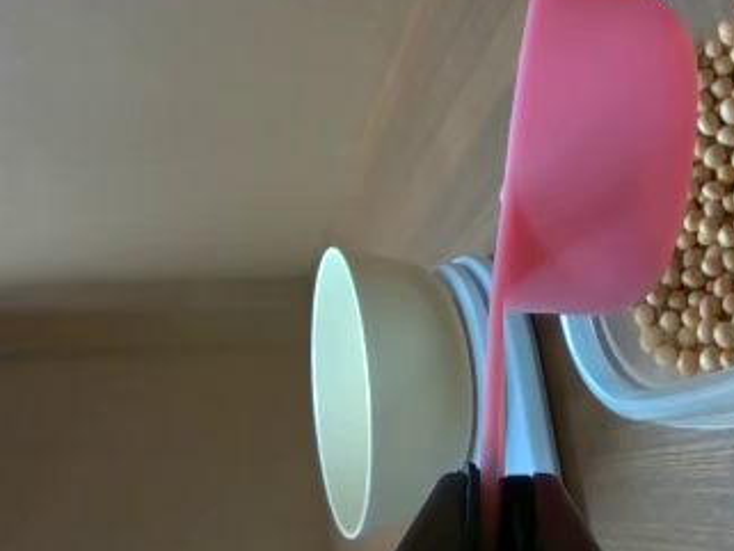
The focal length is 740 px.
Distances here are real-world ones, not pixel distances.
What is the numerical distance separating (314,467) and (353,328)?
0.74 metres

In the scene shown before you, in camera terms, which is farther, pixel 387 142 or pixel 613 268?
pixel 387 142

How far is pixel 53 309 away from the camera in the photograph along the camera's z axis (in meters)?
1.21

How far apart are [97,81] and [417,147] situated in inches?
12.03

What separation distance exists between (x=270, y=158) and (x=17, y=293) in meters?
0.55

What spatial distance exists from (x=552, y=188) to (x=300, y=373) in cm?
114.1

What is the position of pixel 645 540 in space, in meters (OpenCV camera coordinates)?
(0.121, 0.116, 0.311)

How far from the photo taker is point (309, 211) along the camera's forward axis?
1033mm

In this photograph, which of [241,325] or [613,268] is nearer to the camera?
[613,268]

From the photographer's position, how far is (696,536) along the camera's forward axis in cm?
27.6

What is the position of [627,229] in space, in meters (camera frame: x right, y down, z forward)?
(0.045, -0.008, 0.122)

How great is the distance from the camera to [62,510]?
1.14 meters

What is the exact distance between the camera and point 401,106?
2.211 feet

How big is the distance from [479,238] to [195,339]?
2.688 feet

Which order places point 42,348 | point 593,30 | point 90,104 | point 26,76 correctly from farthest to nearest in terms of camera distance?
point 42,348 > point 90,104 > point 26,76 > point 593,30

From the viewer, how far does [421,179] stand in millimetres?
624

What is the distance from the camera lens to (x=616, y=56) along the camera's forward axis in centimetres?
12.1

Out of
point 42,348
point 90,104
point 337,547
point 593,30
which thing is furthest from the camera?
point 42,348

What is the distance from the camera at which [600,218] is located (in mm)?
121

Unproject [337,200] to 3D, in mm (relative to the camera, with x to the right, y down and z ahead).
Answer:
(-35, -101, 1006)

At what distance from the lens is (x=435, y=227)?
0.59 meters

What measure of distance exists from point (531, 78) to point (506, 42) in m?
0.34

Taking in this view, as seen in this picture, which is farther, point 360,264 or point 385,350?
point 360,264
